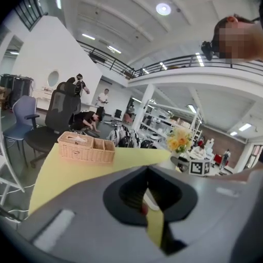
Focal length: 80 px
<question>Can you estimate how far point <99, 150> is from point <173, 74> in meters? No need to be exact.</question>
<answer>Around 2.8 m.</answer>
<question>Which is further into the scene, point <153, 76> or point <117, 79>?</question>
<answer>Point <117, 79> is deeper.</answer>
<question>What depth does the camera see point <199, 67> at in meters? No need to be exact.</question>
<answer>It's about 1.1 m away.</answer>
